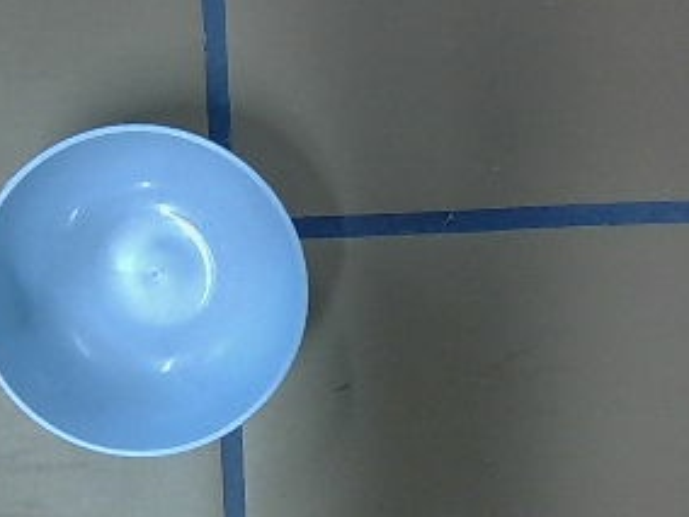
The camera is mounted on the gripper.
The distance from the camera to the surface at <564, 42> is 496 mm.
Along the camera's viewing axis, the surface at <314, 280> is 508 mm out.
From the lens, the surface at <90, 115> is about 493 mm away.
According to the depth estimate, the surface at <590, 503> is 524 mm from the camera.
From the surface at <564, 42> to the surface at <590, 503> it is 210 mm.
